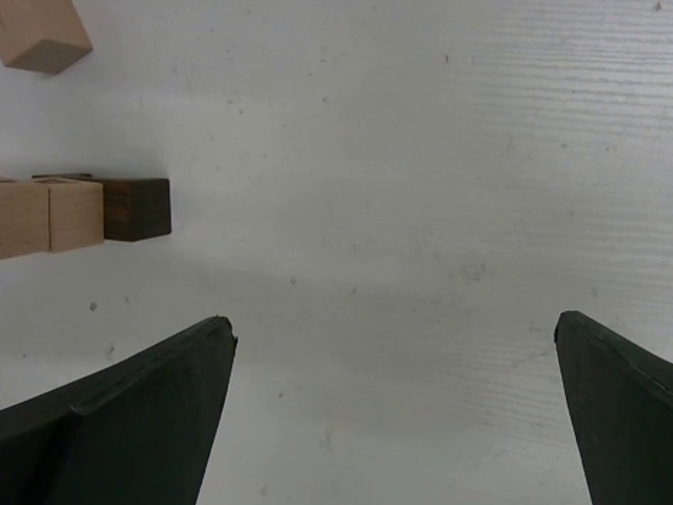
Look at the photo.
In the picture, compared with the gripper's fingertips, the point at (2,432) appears lower.
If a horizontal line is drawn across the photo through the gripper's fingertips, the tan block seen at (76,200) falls above it.
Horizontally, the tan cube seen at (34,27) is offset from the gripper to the left.
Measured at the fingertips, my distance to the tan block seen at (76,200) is 19 cm.
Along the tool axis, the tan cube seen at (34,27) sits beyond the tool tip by 17 cm.
